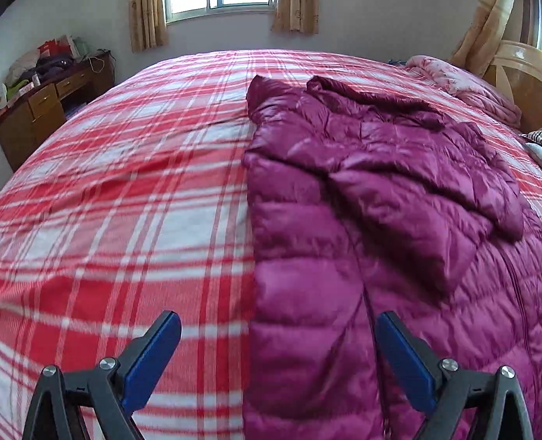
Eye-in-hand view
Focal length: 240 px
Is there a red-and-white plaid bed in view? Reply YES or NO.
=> YES.
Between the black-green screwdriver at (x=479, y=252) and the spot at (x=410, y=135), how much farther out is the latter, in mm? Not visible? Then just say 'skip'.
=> skip
